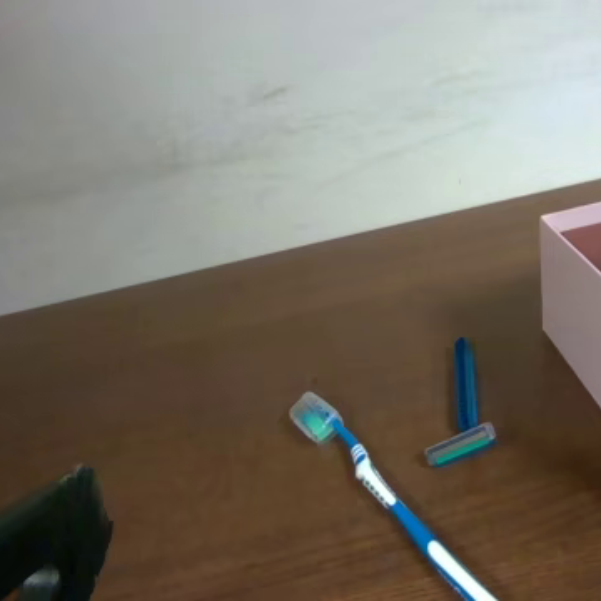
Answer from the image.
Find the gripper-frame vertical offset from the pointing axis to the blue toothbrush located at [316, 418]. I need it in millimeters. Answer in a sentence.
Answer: For the arm to point straight at the blue toothbrush located at [316, 418], its up/down shift in the tool frame is 152 millimeters down.
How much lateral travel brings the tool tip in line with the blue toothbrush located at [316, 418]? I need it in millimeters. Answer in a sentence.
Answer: Measured sideways from the fingers, the position of the blue toothbrush located at [316, 418] is 36 millimeters to the left.
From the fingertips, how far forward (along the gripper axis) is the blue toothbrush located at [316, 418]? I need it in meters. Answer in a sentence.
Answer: Ignoring sideways offset, the blue toothbrush located at [316, 418] is ahead of the fingertips along the gripper's pointing direction by 0.214 meters.
